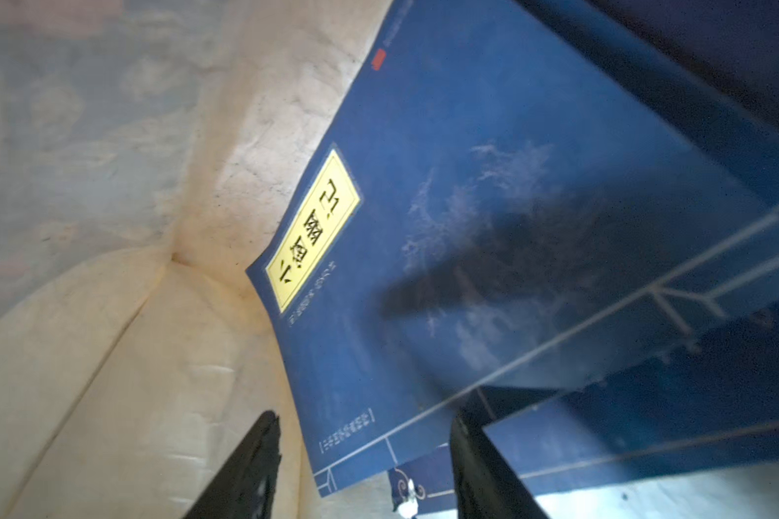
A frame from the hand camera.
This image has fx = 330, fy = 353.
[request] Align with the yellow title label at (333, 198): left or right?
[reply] Left.
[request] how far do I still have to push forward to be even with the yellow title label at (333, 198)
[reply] Roughly 76 millimeters.
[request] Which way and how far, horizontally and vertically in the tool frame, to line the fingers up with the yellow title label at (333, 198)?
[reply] Left by 15 millimeters / up by 37 millimeters.
